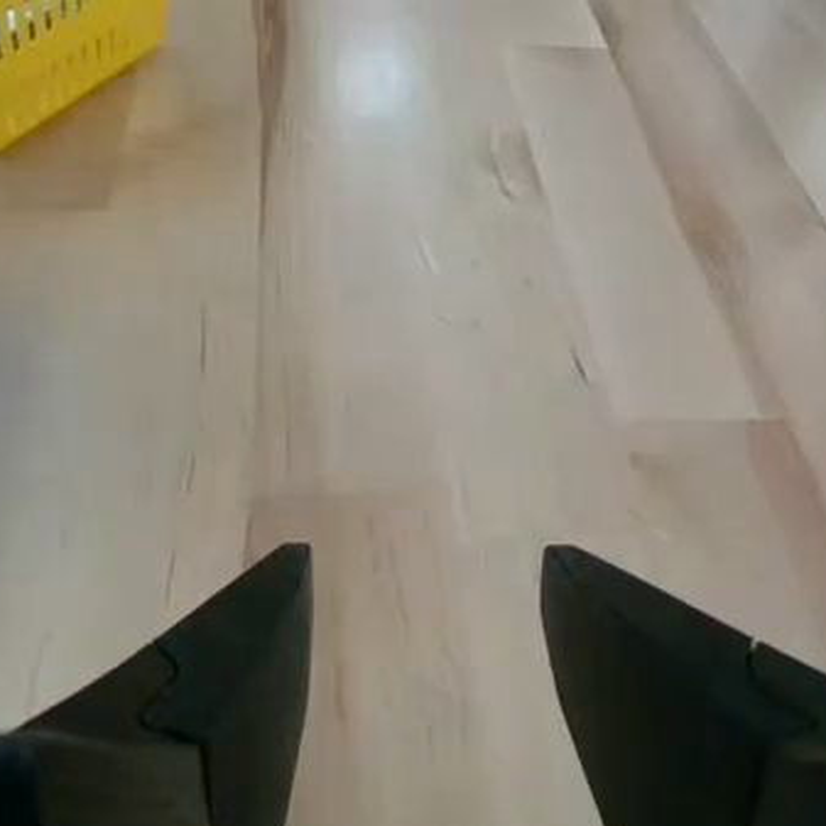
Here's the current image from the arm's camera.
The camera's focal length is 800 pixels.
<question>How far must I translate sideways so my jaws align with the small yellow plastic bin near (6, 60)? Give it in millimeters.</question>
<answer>Roughly 116 millimeters to the left.</answer>
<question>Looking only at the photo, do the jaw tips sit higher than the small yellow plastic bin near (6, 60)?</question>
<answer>No.</answer>
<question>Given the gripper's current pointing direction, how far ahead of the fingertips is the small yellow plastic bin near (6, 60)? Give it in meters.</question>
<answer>Around 0.164 meters forward.</answer>
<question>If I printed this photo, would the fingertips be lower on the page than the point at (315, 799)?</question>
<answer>No.</answer>
